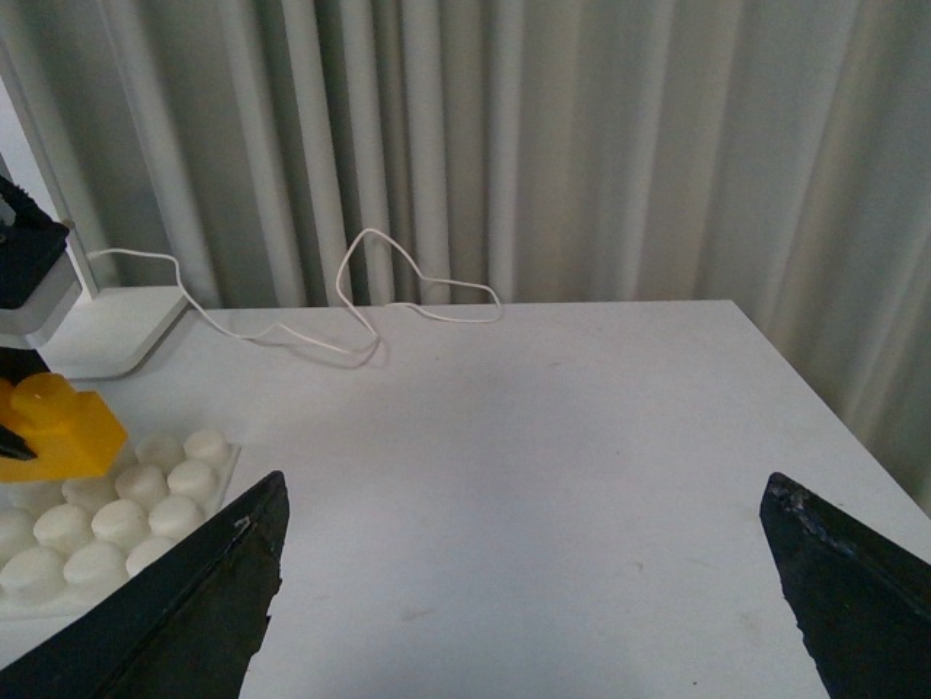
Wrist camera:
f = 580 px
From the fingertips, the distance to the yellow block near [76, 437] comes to 28 centimeters.
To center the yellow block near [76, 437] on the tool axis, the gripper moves 20 centimeters left and 11 centimeters down.
